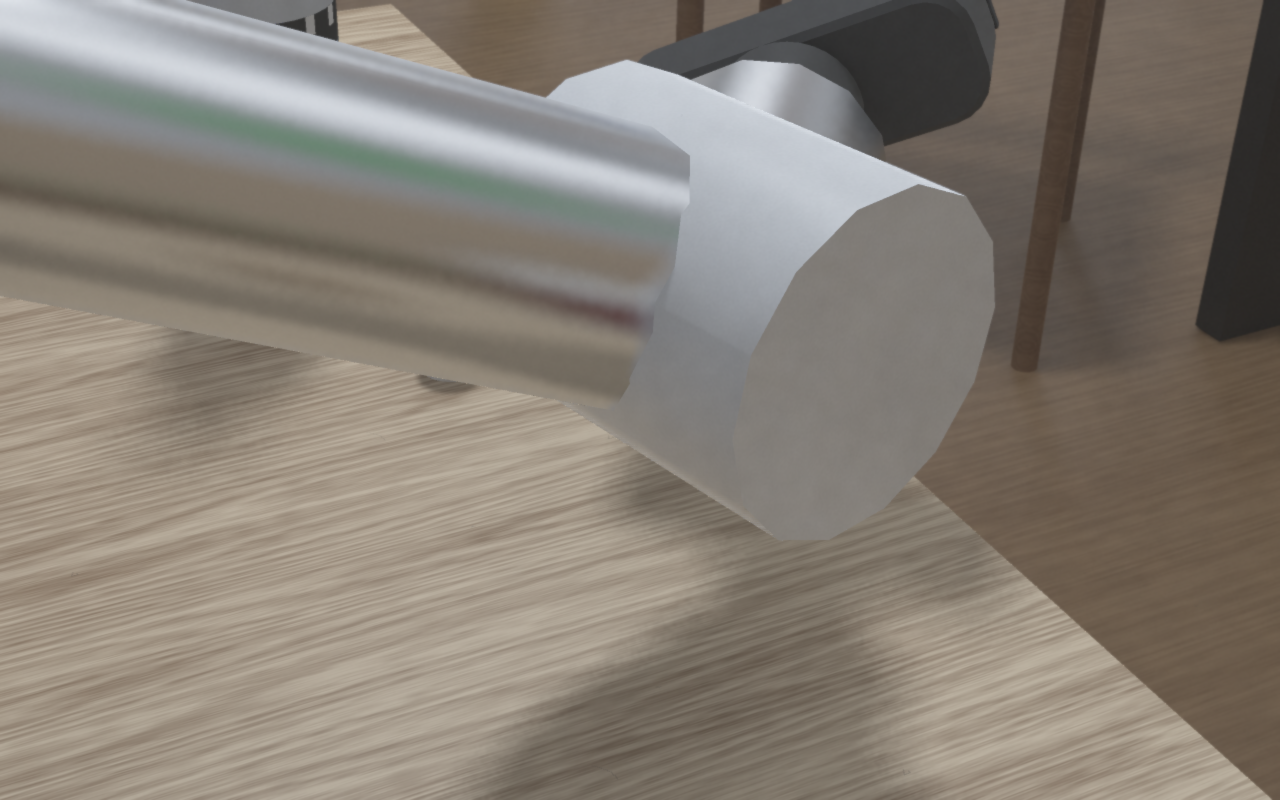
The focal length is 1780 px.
Which is at a greater distance from the camera, the surface at column 762, row 105 or the surface at column 408, row 97? Format: JSON
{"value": "surface at column 762, row 105"}
Find the real distance, not the image one, between the surface at column 852, row 86 and the surface at column 691, row 467. Use centimeters. Format: JSON
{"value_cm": 16.6}
Could you tell me how far apart the surface at column 953, row 266 and the surface at column 408, row 97 really are? Use centimeters. Format: JSON
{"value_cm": 13.4}
How far does the surface at column 691, row 467 lie from the point of view of this shot? Use centimeters. Format: JSON
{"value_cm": 41.0}
What is the distance between the camera and the surface at column 449, row 319? Use centimeters. Format: JSON
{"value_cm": 38.5}
Checking: how far is the surface at column 852, row 86 from my camera right now? Use centimeters. Format: JSON
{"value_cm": 52.5}
In this picture, how far from the camera is the surface at column 953, row 266? Use centimeters. Format: JSON
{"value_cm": 42.0}
